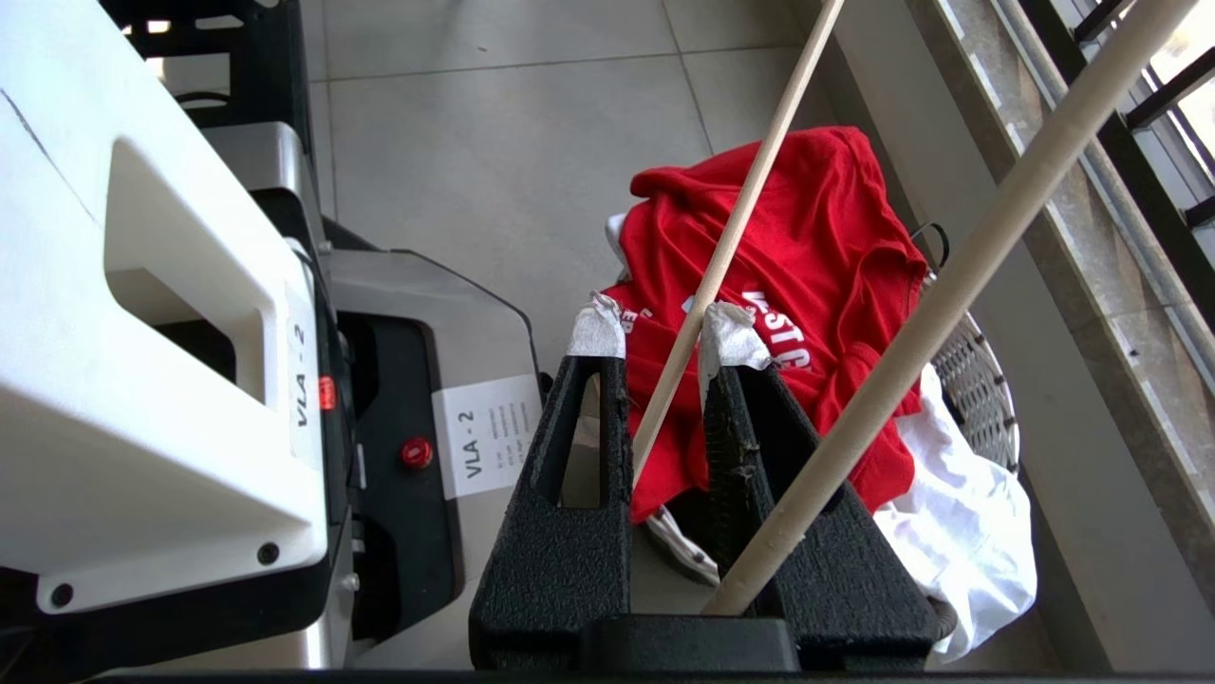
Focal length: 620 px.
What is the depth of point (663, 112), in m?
1.071
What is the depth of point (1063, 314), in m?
0.708
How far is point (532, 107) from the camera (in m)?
1.049
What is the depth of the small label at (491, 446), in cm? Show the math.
Physical size ≈ 10.0 cm
Opposite edges: (481, 383), (499, 487)
Size in the image = √((499 - 481)² + (487 - 383)²) = 106 px
Depth = focal length · physical size / size in the image = 620 · 10.0 / 106 = 58.5 cm
